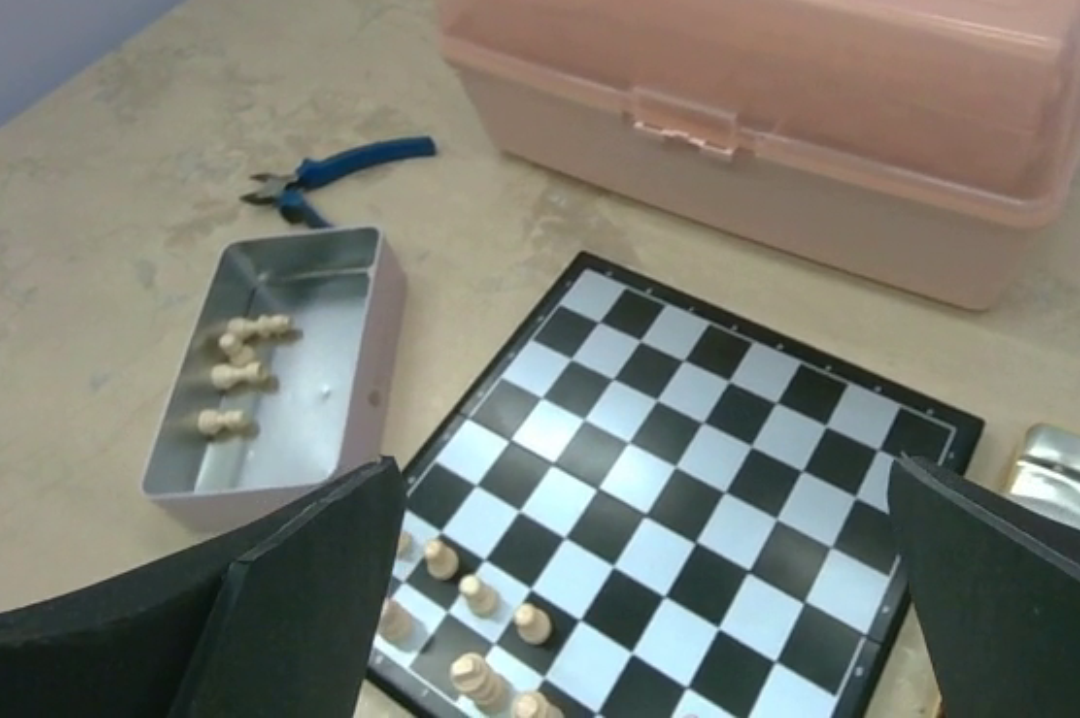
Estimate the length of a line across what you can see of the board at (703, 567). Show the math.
Physical size ≈ 28.2 cm
Endpoints: (420, 448), (887, 645)
Size in pixels = √((887 - 420)² + (645 - 448)²) = 507 px
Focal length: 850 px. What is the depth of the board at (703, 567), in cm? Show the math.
Distance from the camera = focal length × physical size / size in pixels = 850 × 28.2 / 507 = 47.3 cm
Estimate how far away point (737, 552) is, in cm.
44.5
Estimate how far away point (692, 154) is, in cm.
53.9
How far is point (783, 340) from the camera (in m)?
0.53
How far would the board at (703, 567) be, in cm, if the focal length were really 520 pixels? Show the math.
Distance from the camera = focal length × physical size / size in pixels = 520 × 28.2 / 507 = 28.9 cm
